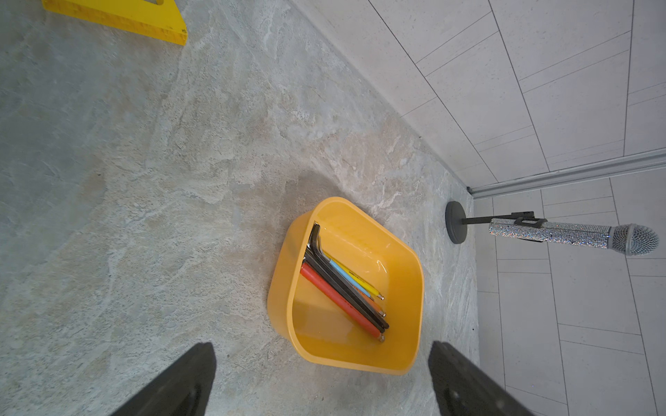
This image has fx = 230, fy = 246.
Operator: Lateral shift needed to align the end effector with the yellow triangular bracket @ (139, 16) (cm)? A rough figure will do. Format: JSON Positive means right.
Robot: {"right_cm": -16}
Operator: How far forward must the end effector still travel before its fingertips come level with the yellow triangular bracket @ (139, 16) (cm)? A rough figure will do. Format: JSON
Robot: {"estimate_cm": 19}
Operator: How close are the fingertips to the shallow yellow-orange plastic storage box @ (329, 340), distance-wise (cm)? A rough figure will do. Format: JSON
Robot: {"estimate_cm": 23}
